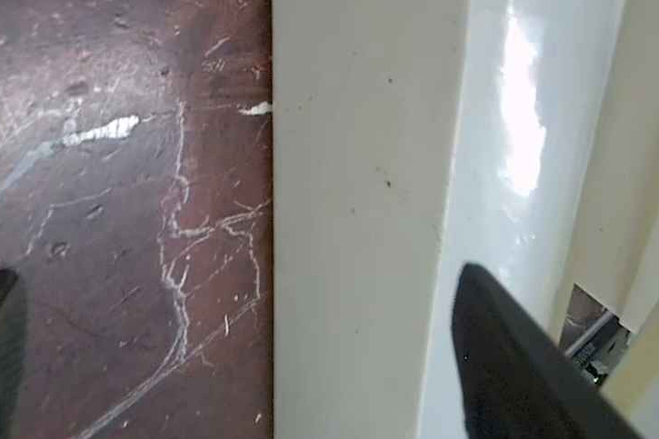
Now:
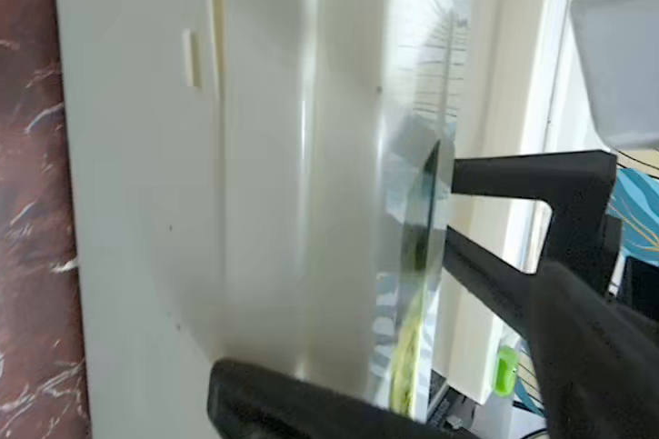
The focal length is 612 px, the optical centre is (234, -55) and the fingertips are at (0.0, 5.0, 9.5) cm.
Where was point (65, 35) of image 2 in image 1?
out of view
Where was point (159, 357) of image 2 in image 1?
[360, 212]
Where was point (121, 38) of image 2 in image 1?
out of view
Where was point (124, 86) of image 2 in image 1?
out of view
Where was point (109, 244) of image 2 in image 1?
[304, 91]
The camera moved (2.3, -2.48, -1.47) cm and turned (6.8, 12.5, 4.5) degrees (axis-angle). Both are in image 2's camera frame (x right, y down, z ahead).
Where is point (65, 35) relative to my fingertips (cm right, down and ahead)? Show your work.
In image 1: out of view, so can't triangulate
Depth ~ 17.0 cm
Right of the camera ~ -4.7 cm
Down from the camera ~ 2.3 cm
Offset = (right, down, depth) - fingertips = (-4.7, 2.3, 17.0) - (0.0, 5.0, 9.5) = (-4.7, -2.7, 7.5) cm
Between the fingers? no
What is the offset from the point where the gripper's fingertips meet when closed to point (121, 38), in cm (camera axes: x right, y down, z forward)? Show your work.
In image 1: out of view, so can't triangulate
Depth ~ 15.5 cm
Right of the camera ~ -2.9 cm
Down from the camera ~ 2.2 cm
Offset = (right, down, depth) - fingertips = (-2.9, 2.2, 15.5) - (0.0, 5.0, 9.5) = (-2.9, -2.8, 6.0) cm
Between the fingers? no
